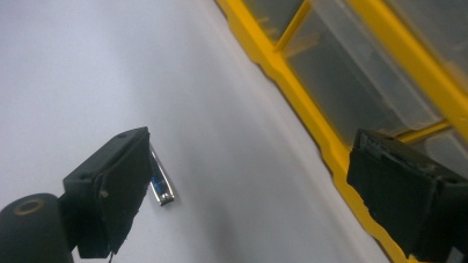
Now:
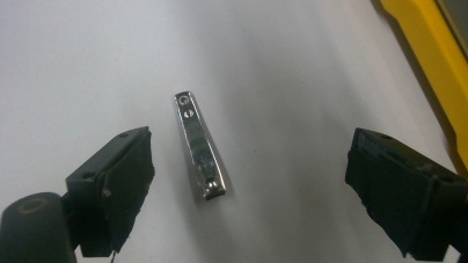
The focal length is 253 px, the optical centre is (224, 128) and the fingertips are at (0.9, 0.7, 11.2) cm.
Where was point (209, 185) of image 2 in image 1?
[162, 196]
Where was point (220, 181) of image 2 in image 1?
[170, 192]
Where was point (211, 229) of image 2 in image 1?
[166, 229]
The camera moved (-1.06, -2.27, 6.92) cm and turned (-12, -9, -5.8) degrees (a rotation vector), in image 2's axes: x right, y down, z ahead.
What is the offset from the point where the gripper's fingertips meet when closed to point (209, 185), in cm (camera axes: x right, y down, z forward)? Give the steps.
Same point in image 1: (162, 196)
Lens distortion: small
Without the rotation = (162, 196) rotated by (12, 9, 5.8) degrees = (201, 136)
Parallax in y = 136 - 185 = -49 px
Pixels from centre = 136 - 128 = 8 px
Depth = (focal length * move down - pixels from centre * move ahead) / parallax = (253 * (-2.27) - 8 * 6.92) / (-49) = (-574.31 - 55.36) / (-49) = -629.67 / (-49) = 12.9 cm
Right of the camera = (x - centre x) * depth / focal length = (209 - 224) * 12.9 / 253 = -0.8 cm
Down from the camera = (y - centre y) * depth / focal length = (185 - 128) * 12.9 / 253 = 2.9 cm
From the fingertips = (right, down, depth) - fingertips = (-0.8, 2.9, 12.9) - (0.9, 0.7, 11.2) = (-1.7, 2.2, 1.7) cm
Between the fingers? no
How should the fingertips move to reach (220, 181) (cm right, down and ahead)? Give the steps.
Same point in image 1: (170, 192)
Lens distortion: small
Without the rotation = (170, 192) rotated by (12, 9, 5.8) degrees = (208, 133)
Parallax in y = 133 - 181 = -48 px
Pixels from centre = 133 - 128 = 5 px
Depth = (focal length * move down - pixels from centre * move ahead) / parallax = (253 * (-2.27) - 5 * 6.92) / (-48) = (-574.31 - 34.6) / (-48) = -608.91 / (-48) = 12.7 cm
Right of the camera = (x - centre x) * depth / focal length = (220 - 224) * 12.7 / 253 = -0.2 cm
Down from the camera = (y - centre y) * depth / focal length = (181 - 128) * 12.7 / 253 = 2.7 cm
From the fingertips = (right, down, depth) - fingertips = (-0.2, 2.7, 12.7) - (0.9, 0.7, 11.2) = (-1.1, 2.0, 1.5) cm
Between the fingers? no
